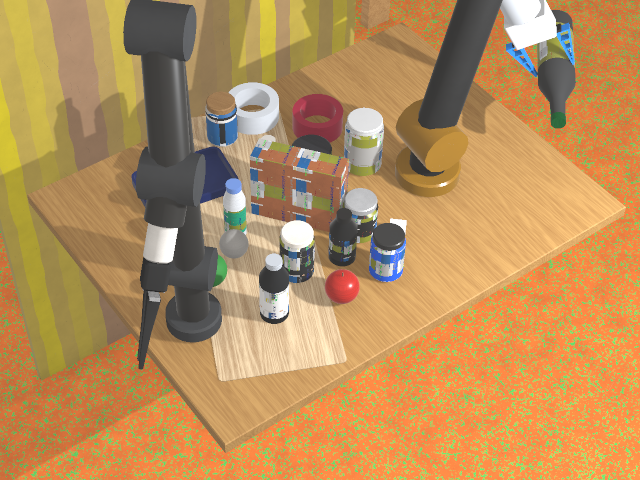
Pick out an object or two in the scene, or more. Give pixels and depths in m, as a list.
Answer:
- jar (364, 141): 2.488 m
- bottle (556, 71): 2.501 m

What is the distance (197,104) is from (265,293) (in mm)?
840

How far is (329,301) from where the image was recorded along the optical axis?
92.27 inches

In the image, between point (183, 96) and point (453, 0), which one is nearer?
point (183, 96)

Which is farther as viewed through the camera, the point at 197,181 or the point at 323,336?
the point at 323,336

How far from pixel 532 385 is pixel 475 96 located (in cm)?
91.0

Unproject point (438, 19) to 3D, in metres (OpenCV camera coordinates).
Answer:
(0.411, -0.765, 4.297)

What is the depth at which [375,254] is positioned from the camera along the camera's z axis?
7.642 feet

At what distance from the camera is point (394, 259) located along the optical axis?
2327 millimetres

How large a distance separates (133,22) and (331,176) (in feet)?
2.33

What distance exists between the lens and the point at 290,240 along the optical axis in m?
2.29

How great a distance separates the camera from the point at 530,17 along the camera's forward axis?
241.0 centimetres

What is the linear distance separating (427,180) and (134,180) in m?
0.60

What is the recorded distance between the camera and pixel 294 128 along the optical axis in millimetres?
2637

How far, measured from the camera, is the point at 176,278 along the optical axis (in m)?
2.16

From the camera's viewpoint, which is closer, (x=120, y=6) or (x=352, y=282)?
(x=352, y=282)

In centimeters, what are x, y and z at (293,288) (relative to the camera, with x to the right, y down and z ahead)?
(-5.1, 9.3, 236.3)

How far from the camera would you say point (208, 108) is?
254.8 cm
